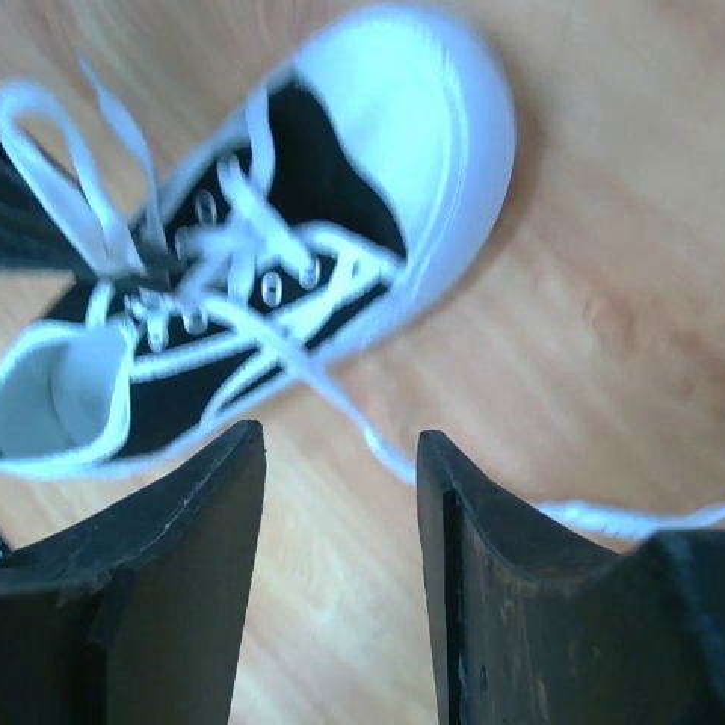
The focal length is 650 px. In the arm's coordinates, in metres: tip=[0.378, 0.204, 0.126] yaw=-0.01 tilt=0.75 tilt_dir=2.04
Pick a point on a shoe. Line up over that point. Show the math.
Shoe: at (323, 215)
Going straight down, the gripper lands at: (468, 342)
Offset right in the image ≈ -0.040 m
Offset up in the image ≈ 0.050 m
Image right, in the arm's axes = (cos(yaw), sin(yaw)) = (cos(-0.01), sin(-0.01)) = (1.000, -0.010)
Image up, in the arm's axes = (-sin(yaw), cos(yaw)) = (0.010, 1.000)
Move = offset right × image right + offset up × image up = -0.040 × (1.000, -0.010) + 0.050 × (0.010, 1.000) = (-0.040, 0.050) m
Target = tip + move = (0.378, 0.204) + (-0.040, 0.050) = (0.338, 0.254) m
Distance to move = √((-0.040)² + 0.050²) = 0.064 m
Lined up before moving (within 0.02 m)? 0.064 ≥ 0.02, so no
